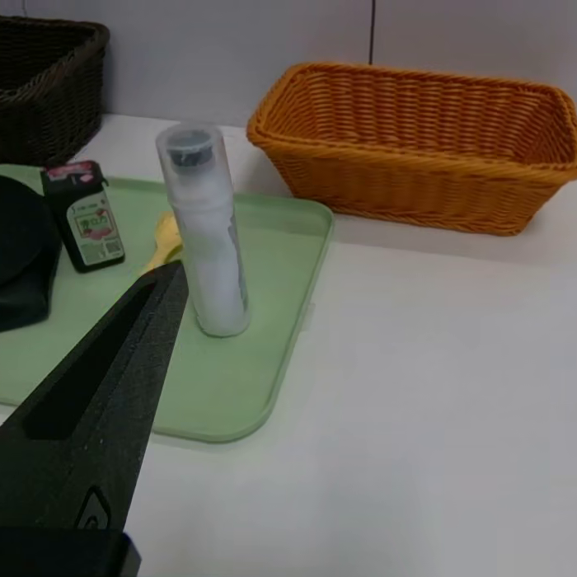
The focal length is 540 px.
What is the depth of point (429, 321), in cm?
41.7
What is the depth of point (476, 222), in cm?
48.9
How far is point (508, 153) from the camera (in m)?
0.577
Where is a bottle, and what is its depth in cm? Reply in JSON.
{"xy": [190, 145], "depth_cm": 29.5}
